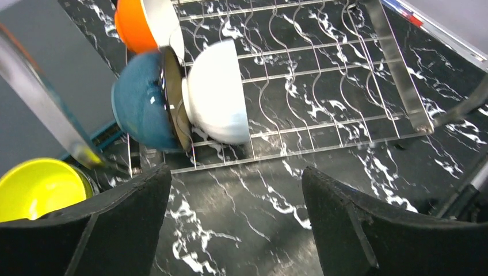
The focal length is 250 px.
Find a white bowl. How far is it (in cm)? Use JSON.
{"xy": [214, 100], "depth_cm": 24.9}
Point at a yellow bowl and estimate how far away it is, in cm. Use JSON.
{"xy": [43, 186], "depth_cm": 31.2}
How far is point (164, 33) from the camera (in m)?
0.368
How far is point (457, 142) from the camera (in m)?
0.366
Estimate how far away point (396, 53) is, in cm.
33.3
